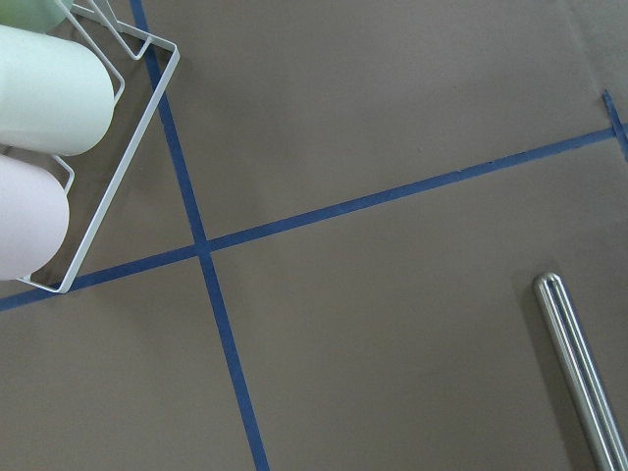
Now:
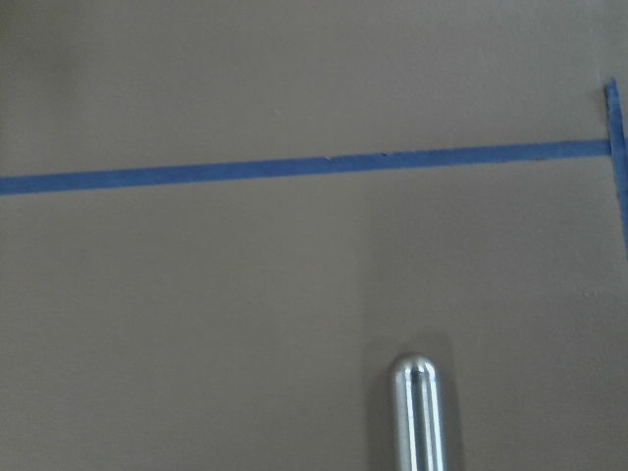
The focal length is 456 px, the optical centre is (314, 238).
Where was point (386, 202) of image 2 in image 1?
[503, 189]
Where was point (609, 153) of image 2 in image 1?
[615, 135]
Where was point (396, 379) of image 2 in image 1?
[540, 288]
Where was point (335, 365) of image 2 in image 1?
[501, 287]
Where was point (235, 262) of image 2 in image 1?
[430, 242]
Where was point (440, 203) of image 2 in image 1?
[533, 183]
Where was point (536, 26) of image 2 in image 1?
[556, 71]
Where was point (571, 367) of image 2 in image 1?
out of view
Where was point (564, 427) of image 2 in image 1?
out of view
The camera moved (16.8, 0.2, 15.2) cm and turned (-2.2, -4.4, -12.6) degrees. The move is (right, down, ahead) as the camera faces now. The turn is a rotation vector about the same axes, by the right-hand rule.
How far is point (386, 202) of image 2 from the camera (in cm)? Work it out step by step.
Match in image 1: (503, 189)
Lens distortion: small
With the camera's turn undone = (503, 189) rotated by (2.2, 4.4, 12.6) degrees = (554, 217)
Disparity in x = 554 − 386 = 168 px
Pixels from centre = 554 − 314 = 240 px
Depth = (focal length × move right − pixels from centre × move ahead) / disparity = (456 × 16.8 − 240 × 15.2) / 168 = (7660.8 − 3648) / 168 = 4012.8 / 168 = 23.9 cm
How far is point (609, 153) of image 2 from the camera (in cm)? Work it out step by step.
Match in image 1: (615, 135)
Lens distortion: small
With the camera's turn undone = (615, 135) rotated by (2.2, 4.4, 12.6) degrees = (689, 187)
Disparity in x = 689 − 609 = 80 px
Pixels from centre = 689 − 314 = 375 px
Depth = (focal length × move right − pixels from centre × move ahead) / disparity = (456 × 16.8 − 375 × 15.2) / 80 = (7660.8 − 5700) / 80 = 1960.8 / 80 = 24.5 cm
